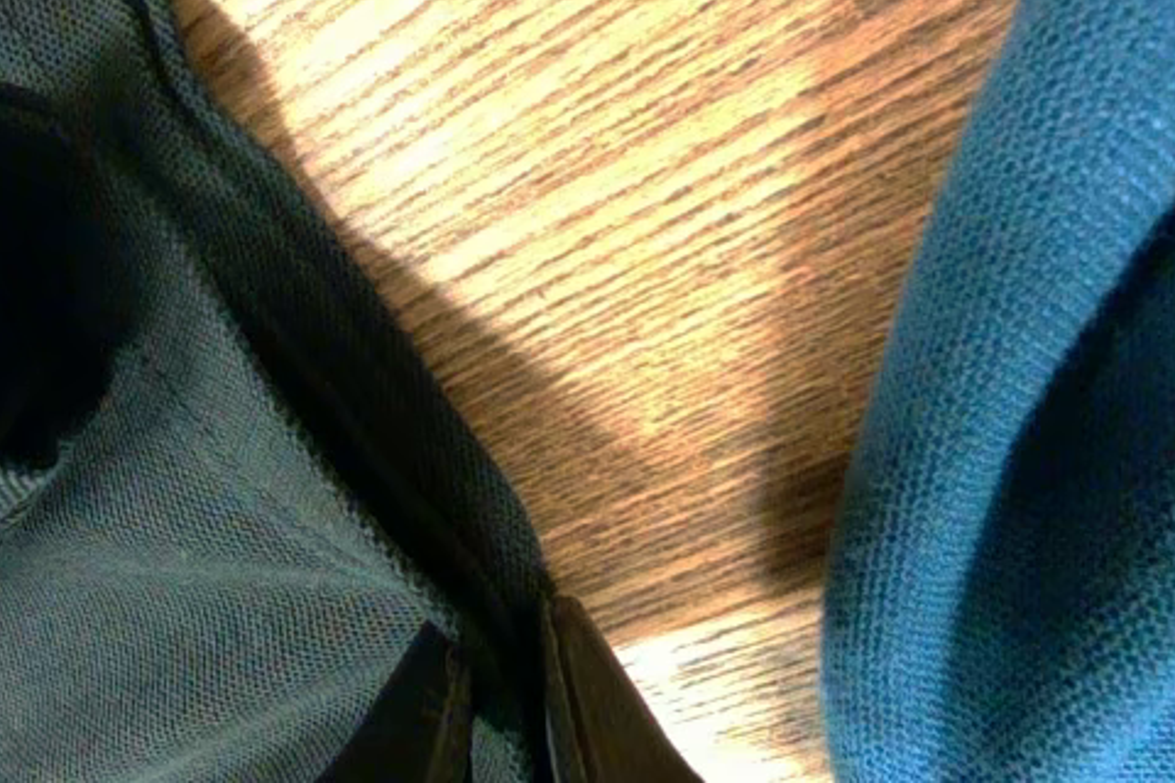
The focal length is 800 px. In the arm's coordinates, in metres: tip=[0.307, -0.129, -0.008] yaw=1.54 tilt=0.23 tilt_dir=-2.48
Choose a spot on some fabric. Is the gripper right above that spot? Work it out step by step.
Fabric: pixel (1073, 595)
Where the gripper would land: (522, 631)
Error right in the image ≈ 0.051 m
Error up in the image ≈ 0.018 m
Image right, in the arm's axes = (cos(yaw), sin(yaw)) = (cos(1.54), sin(1.54)) = (0.031, 1.000)
Image up, in the arm's axes = (-sin(yaw), cos(yaw)) = (-1.000, 0.031)
Move = error right · image right + error up · image up = 0.051 · (0.031, 1.000) + 0.018 · (-1.000, 0.031) = (-0.016, 0.052) m
Target = tip + move = (0.307, -0.129) + (-0.016, 0.052) = (0.291, -0.077) m
Length of the move = √((-0.016)² + 0.052²) = 0.054 m
Lined up (within 0.02 m)? 0.054 ≥ 0.02, so no
